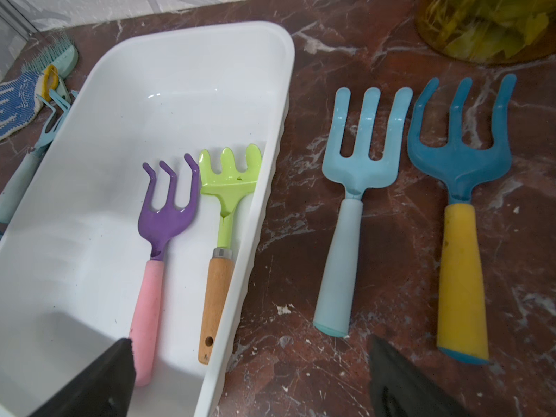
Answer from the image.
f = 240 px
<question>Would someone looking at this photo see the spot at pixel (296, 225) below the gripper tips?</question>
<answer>no</answer>
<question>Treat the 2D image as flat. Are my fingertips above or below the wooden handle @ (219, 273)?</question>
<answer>below</answer>
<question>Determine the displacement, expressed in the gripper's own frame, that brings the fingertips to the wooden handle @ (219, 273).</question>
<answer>2.7 cm to the left, 5.0 cm down and 10.2 cm forward</answer>
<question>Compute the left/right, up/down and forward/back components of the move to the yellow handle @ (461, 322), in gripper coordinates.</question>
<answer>13.9 cm to the right, 4.1 cm down and 4.8 cm forward</answer>
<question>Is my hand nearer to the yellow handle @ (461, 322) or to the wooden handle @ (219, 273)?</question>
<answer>the wooden handle</answer>
